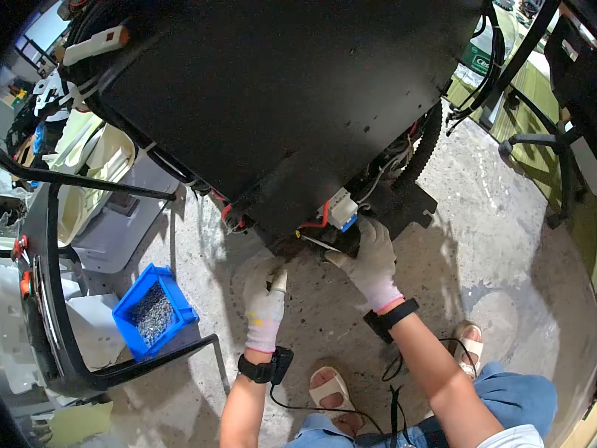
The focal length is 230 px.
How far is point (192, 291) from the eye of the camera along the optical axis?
60.5 cm

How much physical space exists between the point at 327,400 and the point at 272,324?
31.0cm

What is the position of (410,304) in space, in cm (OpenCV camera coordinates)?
(17.7, 12.6, 31.7)

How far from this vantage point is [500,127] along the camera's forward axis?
0.57m

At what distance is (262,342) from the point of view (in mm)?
304

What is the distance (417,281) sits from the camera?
0.54m

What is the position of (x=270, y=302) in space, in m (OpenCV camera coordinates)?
(-0.042, 0.113, 0.318)

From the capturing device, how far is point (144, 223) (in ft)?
2.21

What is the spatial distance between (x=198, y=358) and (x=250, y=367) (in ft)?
1.30

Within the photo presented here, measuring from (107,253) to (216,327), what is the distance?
526 millimetres

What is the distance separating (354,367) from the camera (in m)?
0.50

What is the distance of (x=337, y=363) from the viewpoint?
1.692ft

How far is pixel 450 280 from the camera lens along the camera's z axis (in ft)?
1.69

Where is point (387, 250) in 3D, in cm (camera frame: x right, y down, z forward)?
(14.0, 4.2, 34.5)

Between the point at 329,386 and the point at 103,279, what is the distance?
2.885 ft

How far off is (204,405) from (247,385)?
47.6 cm

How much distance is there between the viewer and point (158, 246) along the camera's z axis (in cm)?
65.0
